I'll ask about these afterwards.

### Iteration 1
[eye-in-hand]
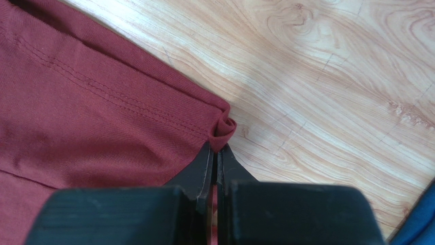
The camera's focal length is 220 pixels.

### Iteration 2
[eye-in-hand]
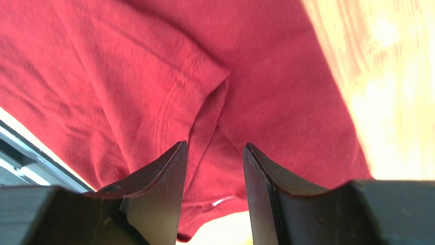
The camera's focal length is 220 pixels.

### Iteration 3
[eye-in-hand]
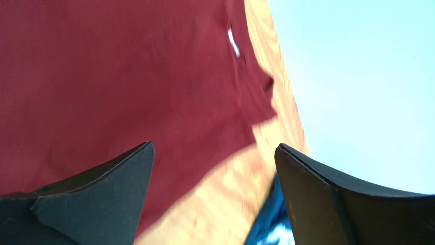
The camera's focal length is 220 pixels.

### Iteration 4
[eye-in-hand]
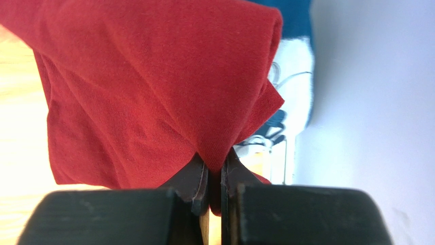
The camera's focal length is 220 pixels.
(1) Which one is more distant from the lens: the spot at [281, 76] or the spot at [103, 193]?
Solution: spot at [281, 76]
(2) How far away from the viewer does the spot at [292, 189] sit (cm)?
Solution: 3.4
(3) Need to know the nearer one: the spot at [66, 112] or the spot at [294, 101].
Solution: spot at [66, 112]
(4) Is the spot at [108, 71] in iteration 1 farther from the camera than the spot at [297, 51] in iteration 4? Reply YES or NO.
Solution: NO
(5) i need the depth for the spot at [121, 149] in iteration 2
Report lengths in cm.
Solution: 18.6
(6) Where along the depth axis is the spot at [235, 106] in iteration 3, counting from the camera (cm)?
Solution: 27.7
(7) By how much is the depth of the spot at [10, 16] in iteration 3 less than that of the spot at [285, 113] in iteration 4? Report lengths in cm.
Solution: 13.3
